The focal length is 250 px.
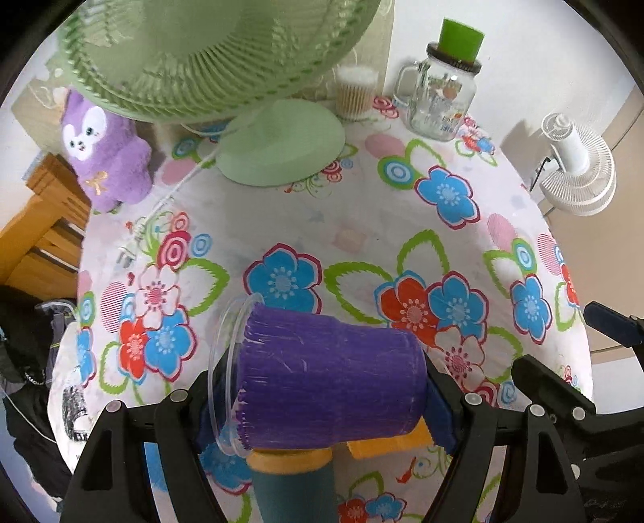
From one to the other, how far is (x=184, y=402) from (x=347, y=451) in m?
0.18

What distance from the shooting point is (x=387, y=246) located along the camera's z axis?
24.6 centimetres

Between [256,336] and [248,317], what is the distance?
1.0 cm

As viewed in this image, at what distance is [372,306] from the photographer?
0.743ft

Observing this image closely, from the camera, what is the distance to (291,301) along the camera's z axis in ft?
0.75

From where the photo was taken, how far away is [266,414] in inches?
2.79

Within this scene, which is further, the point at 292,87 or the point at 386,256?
the point at 386,256

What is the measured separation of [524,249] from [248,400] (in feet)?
1.13

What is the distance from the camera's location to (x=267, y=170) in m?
0.27

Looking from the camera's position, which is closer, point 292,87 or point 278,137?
point 292,87

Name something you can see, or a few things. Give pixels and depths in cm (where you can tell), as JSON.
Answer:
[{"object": "purple cup", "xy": [330, 378], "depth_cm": 7.8}, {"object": "yellow cup", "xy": [387, 443], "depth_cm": 14.5}, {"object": "purple plush toy", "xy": [105, 153]}]

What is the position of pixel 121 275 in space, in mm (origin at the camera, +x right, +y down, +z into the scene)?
(-262, -5, 240)

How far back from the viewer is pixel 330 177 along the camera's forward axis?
274mm

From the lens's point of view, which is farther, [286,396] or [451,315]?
[451,315]

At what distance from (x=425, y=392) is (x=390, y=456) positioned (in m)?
0.16

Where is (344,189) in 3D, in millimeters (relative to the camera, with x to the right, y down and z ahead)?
(23, -103, 268)

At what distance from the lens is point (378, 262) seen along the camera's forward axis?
0.788 feet

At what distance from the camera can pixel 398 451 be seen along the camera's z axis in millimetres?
183
